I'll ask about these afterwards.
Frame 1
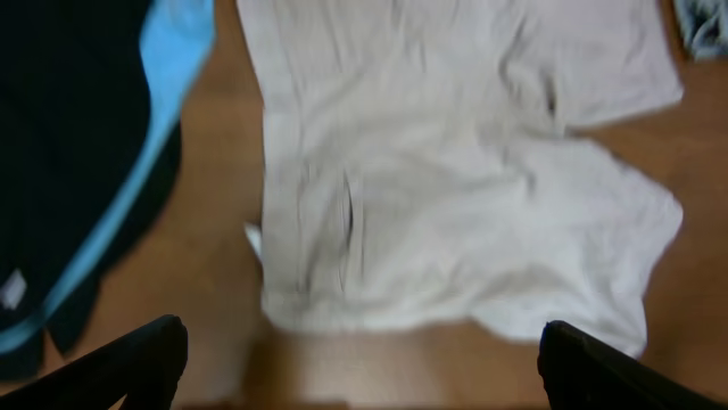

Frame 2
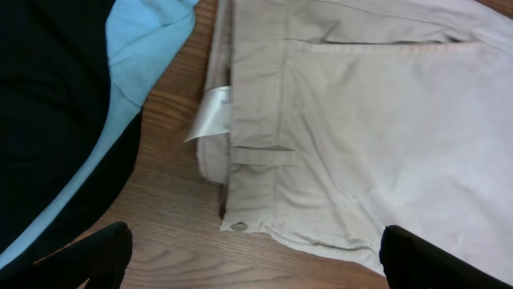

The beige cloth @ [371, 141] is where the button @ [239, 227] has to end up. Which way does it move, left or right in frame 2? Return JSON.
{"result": "right"}
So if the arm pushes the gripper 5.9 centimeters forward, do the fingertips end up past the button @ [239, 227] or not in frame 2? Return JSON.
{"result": false}
